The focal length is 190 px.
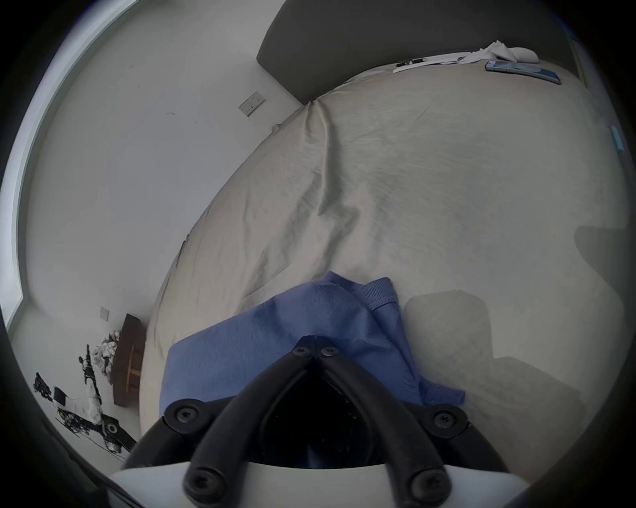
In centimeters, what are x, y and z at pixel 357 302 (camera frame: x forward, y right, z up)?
(11.2, 2.4, -2.9)

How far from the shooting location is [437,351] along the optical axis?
0.249 ft

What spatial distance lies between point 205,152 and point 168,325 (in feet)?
3.433

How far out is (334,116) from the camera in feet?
1.202

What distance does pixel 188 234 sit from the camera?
44.57 inches

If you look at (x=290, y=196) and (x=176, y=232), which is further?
(x=176, y=232)

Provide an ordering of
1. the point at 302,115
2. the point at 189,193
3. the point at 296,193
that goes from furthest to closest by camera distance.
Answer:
the point at 189,193, the point at 302,115, the point at 296,193

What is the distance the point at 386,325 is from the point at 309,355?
47 mm

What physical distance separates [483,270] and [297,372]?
0.347ft

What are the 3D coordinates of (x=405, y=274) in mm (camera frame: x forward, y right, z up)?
(108, 53, -12)

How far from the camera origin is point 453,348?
0.231ft

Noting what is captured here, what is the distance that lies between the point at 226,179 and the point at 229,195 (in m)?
0.571

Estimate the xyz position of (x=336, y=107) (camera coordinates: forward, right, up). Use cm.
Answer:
(41.1, 5.0, 40.2)

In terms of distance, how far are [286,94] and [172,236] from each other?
1.275 metres

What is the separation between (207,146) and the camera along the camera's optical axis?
3.093ft

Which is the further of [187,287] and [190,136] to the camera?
[190,136]

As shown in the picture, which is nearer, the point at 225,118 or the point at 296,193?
the point at 296,193

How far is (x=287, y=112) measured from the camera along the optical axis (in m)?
1.059

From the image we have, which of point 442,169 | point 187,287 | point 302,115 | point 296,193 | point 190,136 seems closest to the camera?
point 442,169

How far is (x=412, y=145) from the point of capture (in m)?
0.157

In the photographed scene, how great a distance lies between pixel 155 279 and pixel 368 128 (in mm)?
1668

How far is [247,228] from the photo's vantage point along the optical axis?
32.0cm

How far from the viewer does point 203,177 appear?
1023 millimetres
